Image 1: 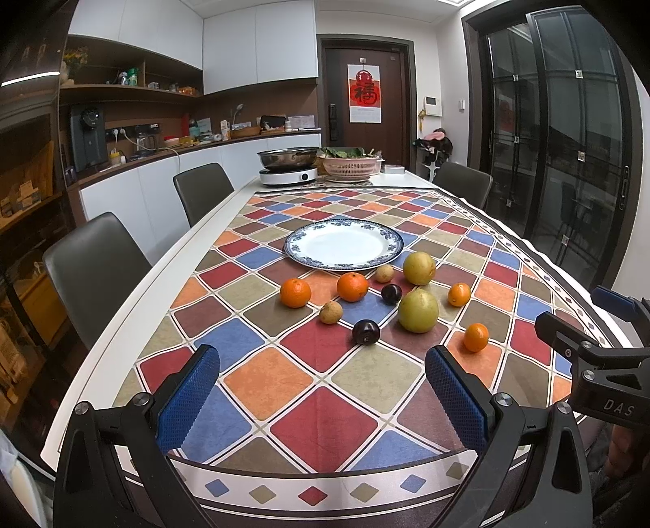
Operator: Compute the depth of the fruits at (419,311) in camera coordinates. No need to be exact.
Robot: roughly 25 cm
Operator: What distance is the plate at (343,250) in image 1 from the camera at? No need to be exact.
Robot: roughly 44 cm
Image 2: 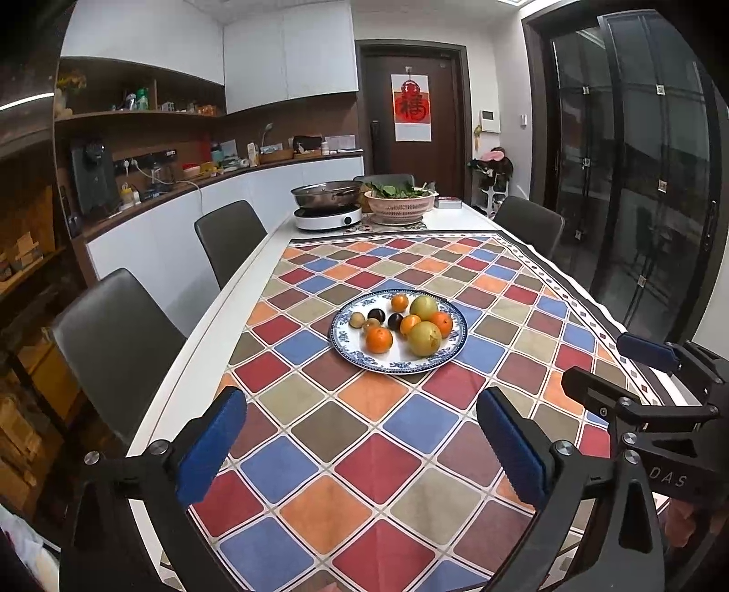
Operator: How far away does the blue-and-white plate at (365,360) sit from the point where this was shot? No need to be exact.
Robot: roughly 38 cm
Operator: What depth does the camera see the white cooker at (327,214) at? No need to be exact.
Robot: roughly 90 cm
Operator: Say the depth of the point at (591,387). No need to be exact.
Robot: roughly 11 cm
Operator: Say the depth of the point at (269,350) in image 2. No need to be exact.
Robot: roughly 43 cm
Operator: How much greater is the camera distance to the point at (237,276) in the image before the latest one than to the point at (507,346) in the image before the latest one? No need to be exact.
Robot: roughly 16 cm
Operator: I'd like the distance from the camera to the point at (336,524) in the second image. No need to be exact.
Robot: roughly 21 cm
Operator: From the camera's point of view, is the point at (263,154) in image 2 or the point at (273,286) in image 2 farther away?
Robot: the point at (263,154) in image 2
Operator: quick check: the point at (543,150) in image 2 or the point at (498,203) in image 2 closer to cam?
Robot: the point at (543,150) in image 2
